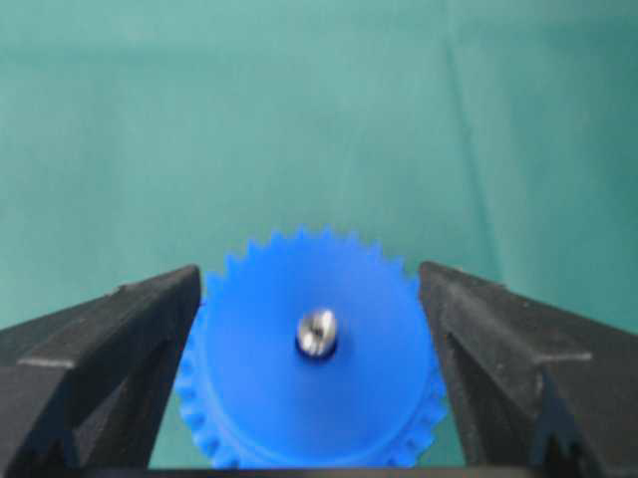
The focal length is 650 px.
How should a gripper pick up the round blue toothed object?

Close the jaws gently on opposite sides of its toothed rim, keeping it level.

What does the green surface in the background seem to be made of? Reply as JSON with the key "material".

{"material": "fabric"}

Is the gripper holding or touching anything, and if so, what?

Nothing clearly; the blue gear-like object is between its open fingers

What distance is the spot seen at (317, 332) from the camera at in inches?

about 6.9 inches

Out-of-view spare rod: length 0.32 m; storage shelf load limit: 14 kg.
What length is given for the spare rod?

The spare rod's length is given as 0.32 m.

